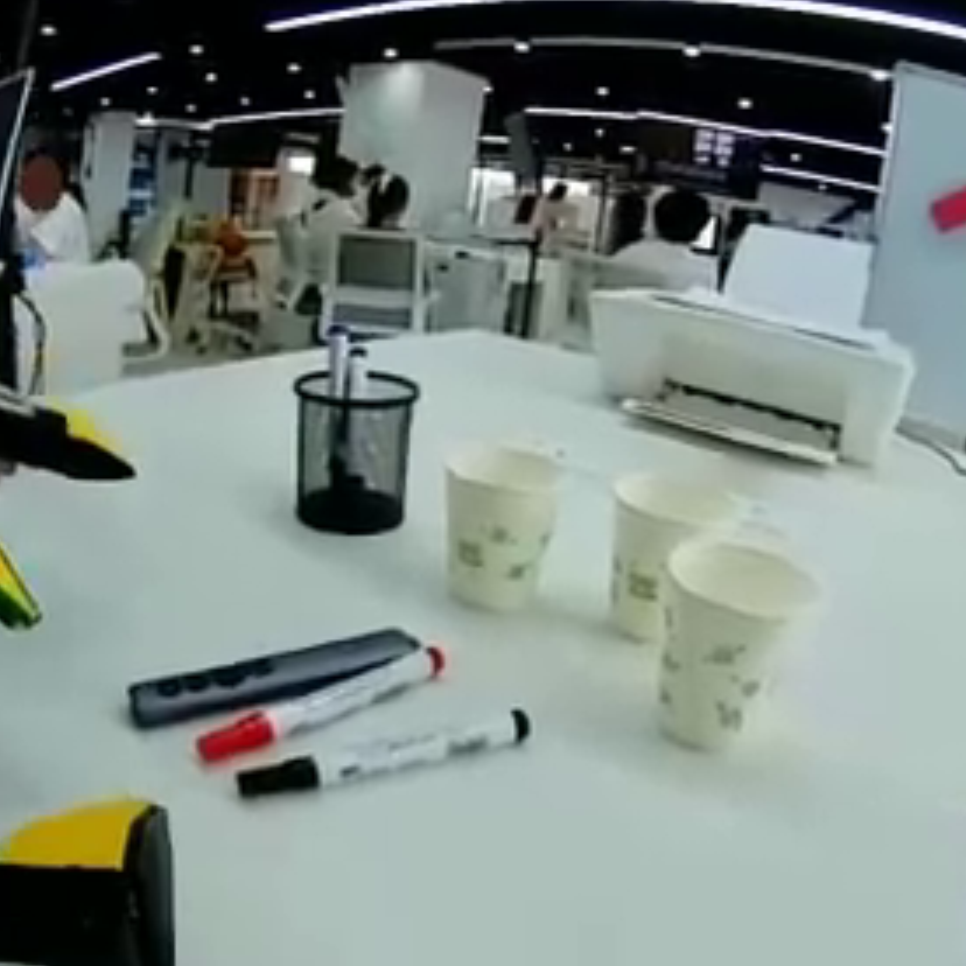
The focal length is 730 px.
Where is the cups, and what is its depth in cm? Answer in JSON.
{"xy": [502, 526], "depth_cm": 40.9}
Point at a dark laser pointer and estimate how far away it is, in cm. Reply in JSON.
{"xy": [274, 677], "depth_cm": 31.7}
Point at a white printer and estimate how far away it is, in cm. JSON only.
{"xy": [757, 369], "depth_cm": 90.8}
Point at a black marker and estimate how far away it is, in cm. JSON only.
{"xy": [390, 754], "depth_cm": 28.7}
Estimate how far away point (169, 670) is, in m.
0.319
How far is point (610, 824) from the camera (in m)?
0.279
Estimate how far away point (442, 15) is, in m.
4.561
